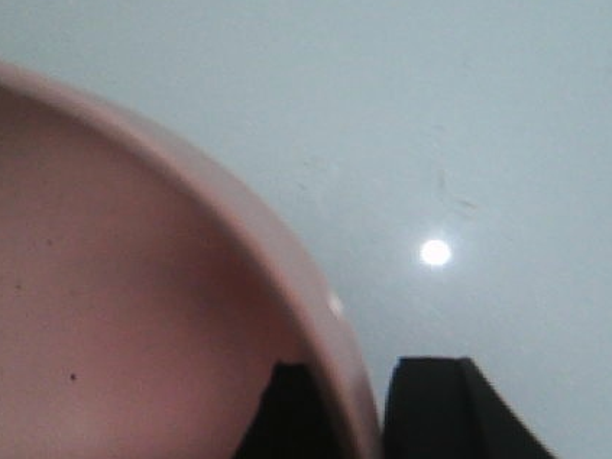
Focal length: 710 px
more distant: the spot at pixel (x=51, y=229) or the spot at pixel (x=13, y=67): spot at pixel (x=13, y=67)
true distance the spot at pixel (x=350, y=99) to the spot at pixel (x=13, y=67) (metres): 0.21
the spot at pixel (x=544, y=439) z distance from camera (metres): 0.31
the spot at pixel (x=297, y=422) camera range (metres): 0.10
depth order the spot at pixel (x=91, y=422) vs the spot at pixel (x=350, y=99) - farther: spot at pixel (x=350, y=99)
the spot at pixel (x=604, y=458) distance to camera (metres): 0.31
